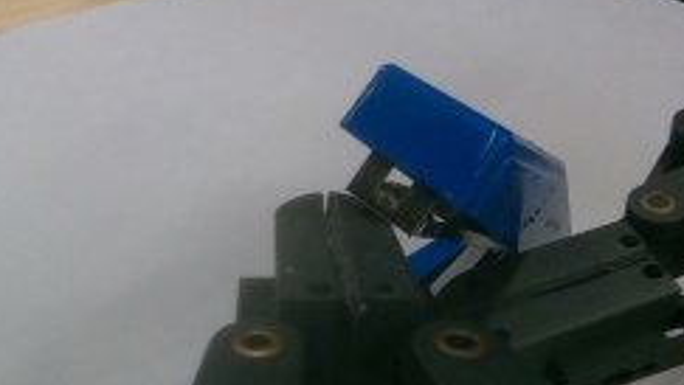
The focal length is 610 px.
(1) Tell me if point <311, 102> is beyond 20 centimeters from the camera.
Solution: yep
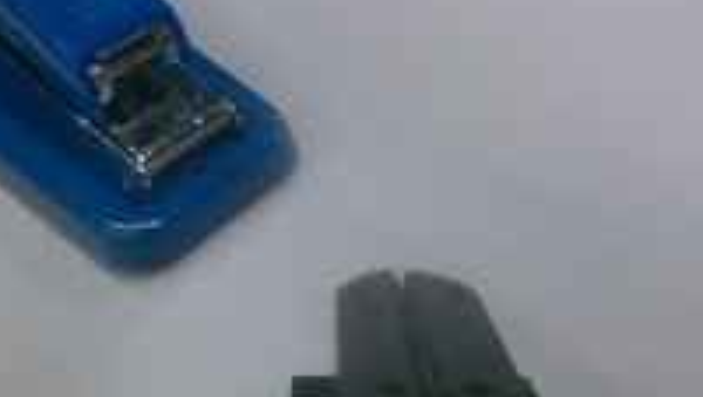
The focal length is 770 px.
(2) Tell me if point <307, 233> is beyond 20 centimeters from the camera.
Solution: nope
